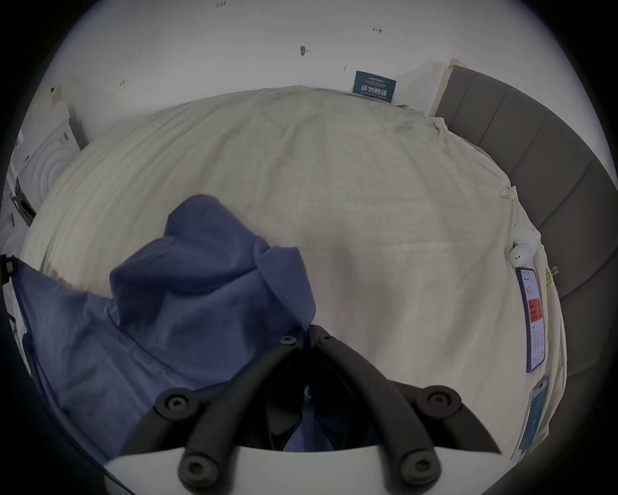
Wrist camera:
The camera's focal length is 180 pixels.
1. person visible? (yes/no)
No
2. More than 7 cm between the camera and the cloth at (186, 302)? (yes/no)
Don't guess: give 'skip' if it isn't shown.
Yes
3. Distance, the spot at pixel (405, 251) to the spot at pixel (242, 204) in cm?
16.3 cm
